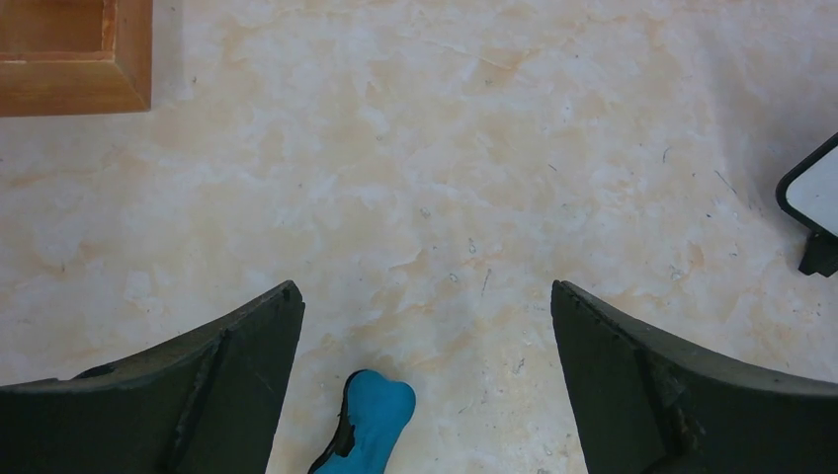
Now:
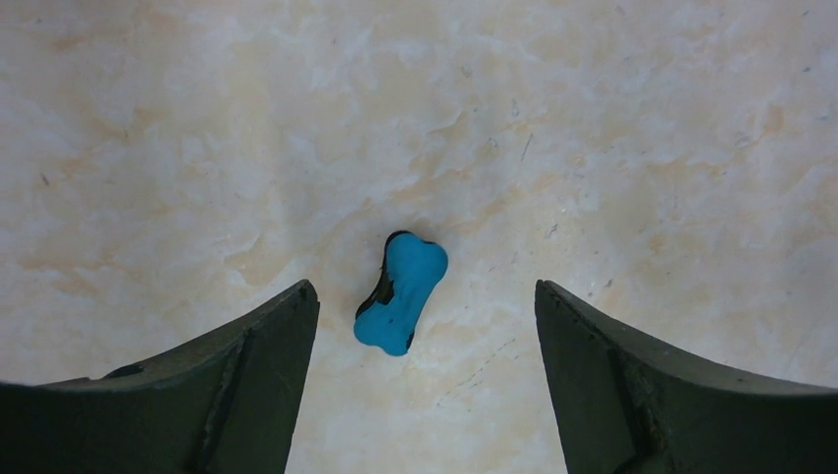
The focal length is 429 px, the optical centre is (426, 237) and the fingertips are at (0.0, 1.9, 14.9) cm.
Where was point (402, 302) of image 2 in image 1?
[364, 453]
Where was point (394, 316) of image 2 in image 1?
[355, 471]
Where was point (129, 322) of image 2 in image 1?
out of view
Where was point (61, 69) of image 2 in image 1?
[9, 204]
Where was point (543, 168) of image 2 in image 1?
[503, 301]
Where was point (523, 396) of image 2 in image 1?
out of view
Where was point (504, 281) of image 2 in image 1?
[476, 425]
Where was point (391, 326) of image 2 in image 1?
out of view
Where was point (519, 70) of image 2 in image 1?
[472, 213]
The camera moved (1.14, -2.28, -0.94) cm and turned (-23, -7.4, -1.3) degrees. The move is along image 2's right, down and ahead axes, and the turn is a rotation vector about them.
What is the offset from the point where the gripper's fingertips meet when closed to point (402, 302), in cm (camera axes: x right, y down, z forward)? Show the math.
Same point in image 1: (364, 453)
Lens distortion: small
Corrected for the turn = (364, 453) rotated by (23, 7.4, 1.3) degrees = (422, 263)
Shift in y = 263 - 302 = -39 px
Pixels from centre = 263 - 237 = 26 px
Depth = (focal length · move down - pixels from centre · move ahead) / shift = (429 · (-2.28) - 26 · (-0.94)) / (-39) = (-978.12 - (-24.44)) / (-39) = -953.68 / (-39) = 24.5 cm
Right of the camera = (x - centre x) · depth / focal length = (402 - 426) · 24.5 / 429 = -1.4 cm
Down from the camera = (y - centre y) · depth / focal length = (302 - 237) · 24.5 / 429 = 3.7 cm
From the fingertips = (right, down, depth) - fingertips = (-1.4, 3.7, 24.5) - (0.0, 1.9, 14.9) = (-1.4, 1.8, 9.6) cm
Between the fingers? no
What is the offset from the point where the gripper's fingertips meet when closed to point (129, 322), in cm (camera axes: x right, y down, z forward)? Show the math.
Same point in image 1: out of view, so can't triangulate
Estimated depth ≈ 26.8 cm
Right of the camera ≈ -18.8 cm
Down from the camera ≈ 5.4 cm
From the fingertips = (right, down, depth) - fingertips = (-18.8, 5.4, 26.8) - (0.0, 1.9, 14.9) = (-18.8, 3.5, 11.9) cm
Between the fingers? no
